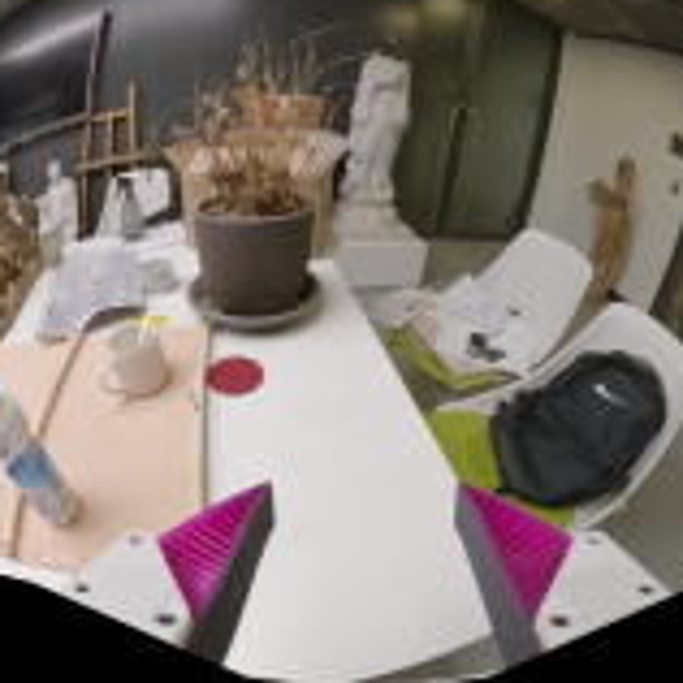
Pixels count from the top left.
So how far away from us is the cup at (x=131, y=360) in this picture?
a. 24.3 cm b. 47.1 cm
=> b
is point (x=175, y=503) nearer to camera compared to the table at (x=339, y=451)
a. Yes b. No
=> a
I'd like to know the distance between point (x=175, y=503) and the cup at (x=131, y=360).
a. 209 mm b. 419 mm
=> a
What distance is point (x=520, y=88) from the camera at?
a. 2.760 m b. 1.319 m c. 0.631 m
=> a
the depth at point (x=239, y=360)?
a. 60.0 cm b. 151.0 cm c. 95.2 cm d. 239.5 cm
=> a
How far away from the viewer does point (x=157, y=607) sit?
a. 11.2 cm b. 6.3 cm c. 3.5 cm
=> b
